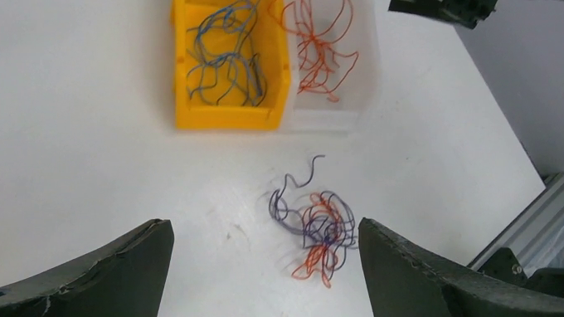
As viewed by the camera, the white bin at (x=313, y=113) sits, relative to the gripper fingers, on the right.
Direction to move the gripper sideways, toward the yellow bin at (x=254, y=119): left.
